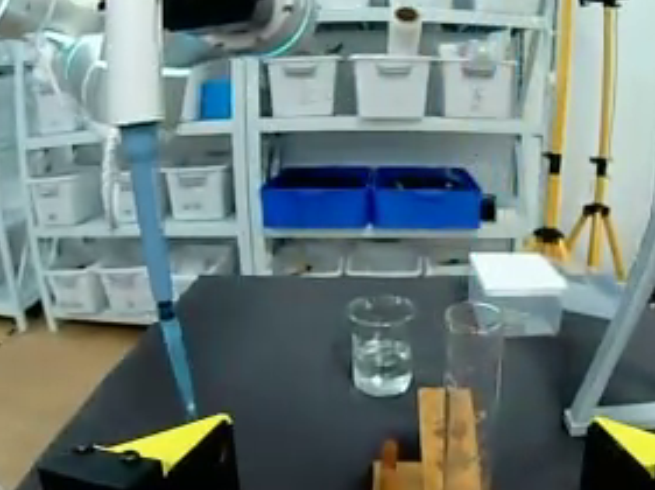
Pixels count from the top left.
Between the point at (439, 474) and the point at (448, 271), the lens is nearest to the point at (439, 474).
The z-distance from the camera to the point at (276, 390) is 0.48 metres.
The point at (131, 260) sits 2.26 metres from the camera.
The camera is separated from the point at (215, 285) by 0.76 metres.
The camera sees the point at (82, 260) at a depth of 2.41 metres.
